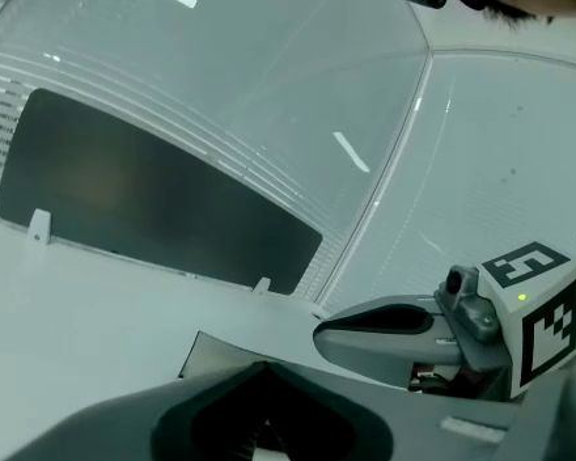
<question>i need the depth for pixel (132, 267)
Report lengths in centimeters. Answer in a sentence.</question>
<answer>The depth is 33.0 cm.</answer>
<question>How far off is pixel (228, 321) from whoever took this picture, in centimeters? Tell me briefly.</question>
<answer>About 36.8 cm.</answer>
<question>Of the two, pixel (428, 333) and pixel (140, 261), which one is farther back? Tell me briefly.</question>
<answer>Looks like pixel (140, 261).</answer>
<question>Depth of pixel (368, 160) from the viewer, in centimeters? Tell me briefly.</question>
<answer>About 74.3 cm from the camera.</answer>
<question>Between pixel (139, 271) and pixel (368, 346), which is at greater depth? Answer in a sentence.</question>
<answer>I think pixel (139, 271).</answer>
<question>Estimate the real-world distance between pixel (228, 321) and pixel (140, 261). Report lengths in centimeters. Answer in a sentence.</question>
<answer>I'd say 23.1 cm.</answer>
